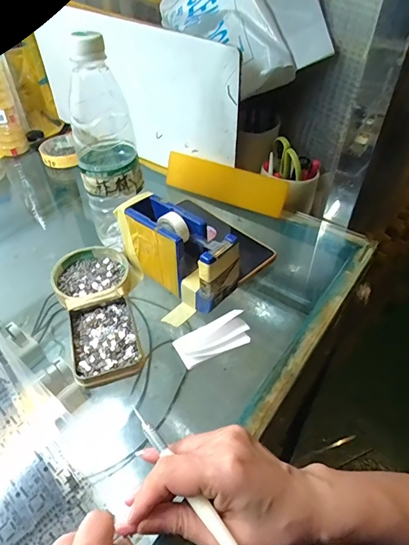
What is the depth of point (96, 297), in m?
0.401
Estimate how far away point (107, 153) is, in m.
0.368
